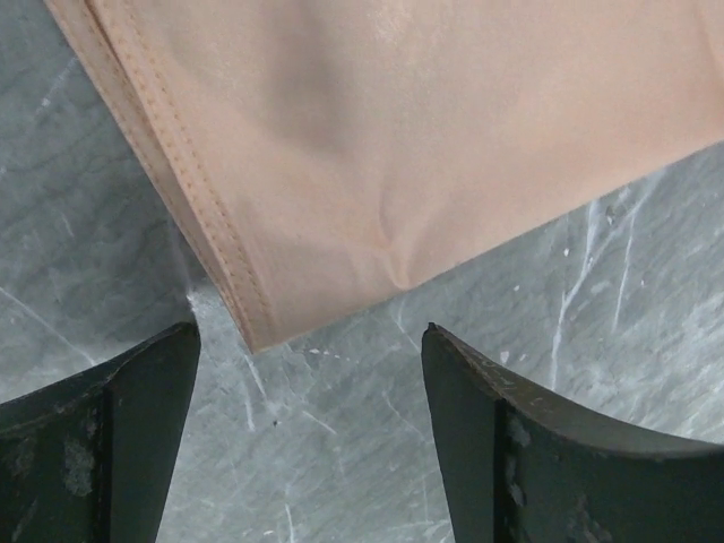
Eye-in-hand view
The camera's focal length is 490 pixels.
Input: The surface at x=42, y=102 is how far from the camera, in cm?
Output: Estimated at 10.7 centimetres.
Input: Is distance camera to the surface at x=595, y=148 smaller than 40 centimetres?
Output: yep
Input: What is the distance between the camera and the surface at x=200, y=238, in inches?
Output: Its depth is about 5.3 inches.
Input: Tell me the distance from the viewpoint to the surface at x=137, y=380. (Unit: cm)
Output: The surface at x=137, y=380 sits about 9.9 centimetres away.
